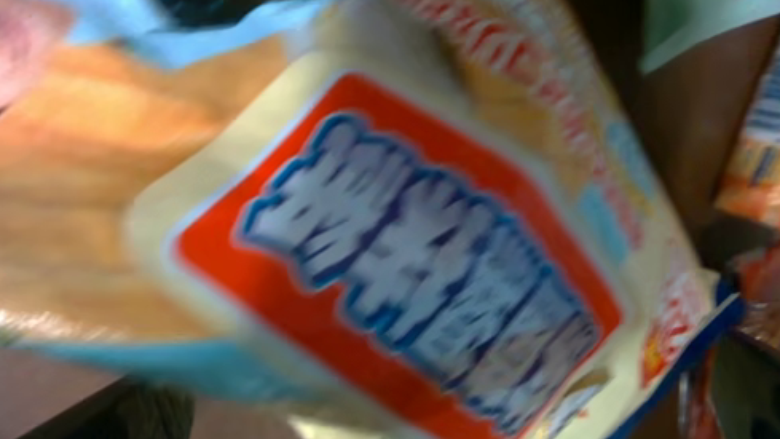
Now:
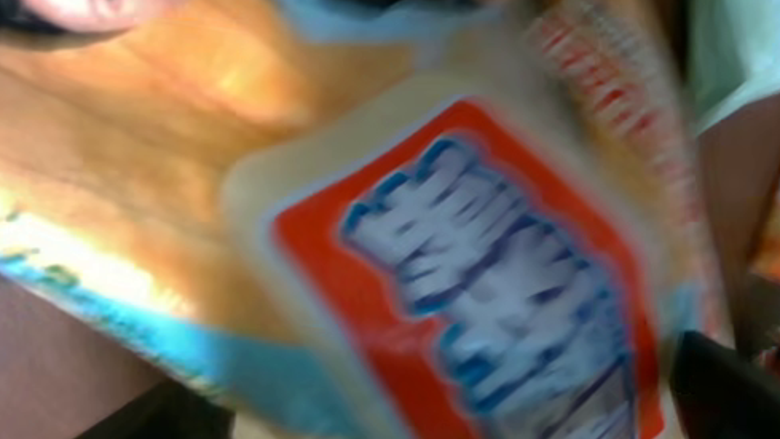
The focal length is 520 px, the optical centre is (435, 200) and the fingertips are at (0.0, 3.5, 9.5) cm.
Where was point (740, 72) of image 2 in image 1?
[688, 9]
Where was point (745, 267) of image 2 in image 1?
[710, 202]
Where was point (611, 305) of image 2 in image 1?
[511, 230]
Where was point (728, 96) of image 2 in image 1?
[678, 33]
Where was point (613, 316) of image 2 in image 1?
[519, 238]
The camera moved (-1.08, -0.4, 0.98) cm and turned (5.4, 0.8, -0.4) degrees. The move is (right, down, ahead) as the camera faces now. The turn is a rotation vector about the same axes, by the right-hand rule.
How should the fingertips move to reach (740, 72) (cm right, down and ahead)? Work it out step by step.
Same point in image 1: (688, 9)
Lens distortion: small
Corrected for the turn = (688, 9) rotated by (-5.4, -0.8, 0.4) degrees = (673, 66)
Parallax in x = 673 - 740 = -67 px
Pixels from centre = 673 - 435 = 238 px
Depth = (focal length · move right - pixels from centre · move ahead) / parallax = (520 · (-1.08) - 238 · 0.98) / (-67) = (-561.6 - 233.24) / (-67) = -794.84 / (-67) = 11.9 cm
Right of the camera = (x - centre x) · depth / focal length = (740 - 435) · 11.9 / 520 = 7.0 cm
Down from the camera = (y - centre y) · depth / focal length = (72 - 200) · 11.9 / 520 = -2.9 cm
From the fingertips = (right, down, depth) - fingertips = (7.0, -2.9, 11.9) - (0.0, 3.5, 9.5) = (7.0, -6.4, 2.4) cm
Between the fingers? no
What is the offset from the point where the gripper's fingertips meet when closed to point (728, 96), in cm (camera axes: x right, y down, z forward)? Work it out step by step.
Same point in image 1: (678, 33)
Lens distortion: small
Corrected for the turn = (678, 33) rotated by (-5.4, -0.8, 0.4) degrees = (664, 88)
Parallax in x = 664 - 728 = -64 px
Pixels from centre = 664 - 435 = 229 px
Depth = (focal length · move right - pixels from centre · move ahead) / parallax = (520 · (-1.08) - 229 · 0.98) / (-64) = (-561.6 - 224.42) / (-64) = -786.02 / (-64) = 12.3 cm
Right of the camera = (x - centre x) · depth / focal length = (728 - 435) · 12.3 / 520 = 6.9 cm
Down from the camera = (y - centre y) · depth / focal length = (96 - 200) · 12.3 / 520 = -2.5 cm
From the fingertips = (right, down, depth) - fingertips = (6.9, -2.5, 12.3) - (0.0, 3.5, 9.5) = (6.9, -6.0, 2.8) cm
Between the fingers? no
